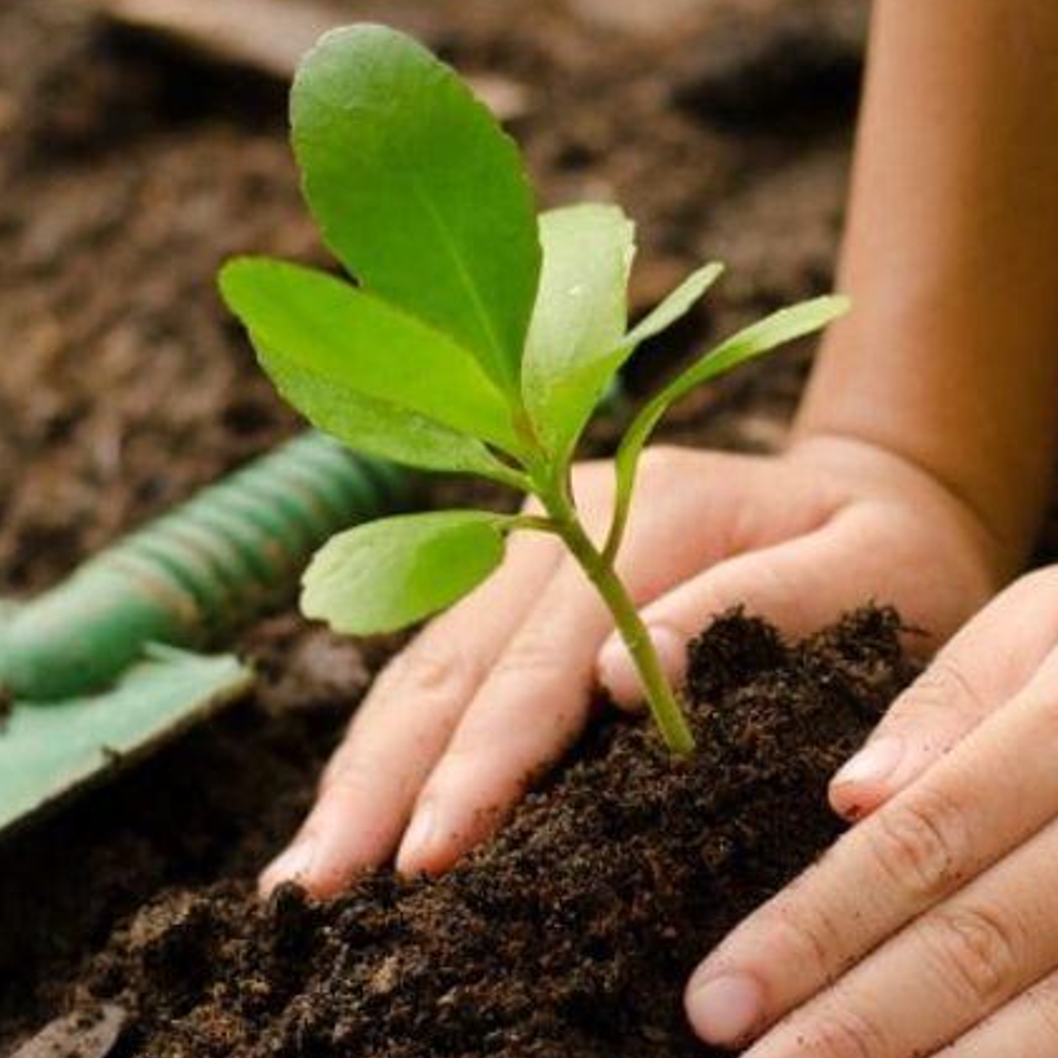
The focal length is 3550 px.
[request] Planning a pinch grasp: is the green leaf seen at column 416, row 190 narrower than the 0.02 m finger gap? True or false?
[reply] false
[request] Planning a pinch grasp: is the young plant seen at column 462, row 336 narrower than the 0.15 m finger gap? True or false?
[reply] true
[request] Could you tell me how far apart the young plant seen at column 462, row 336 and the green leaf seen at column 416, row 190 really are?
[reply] about 0.025 m
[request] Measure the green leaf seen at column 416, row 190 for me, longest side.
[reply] about 0.064 m
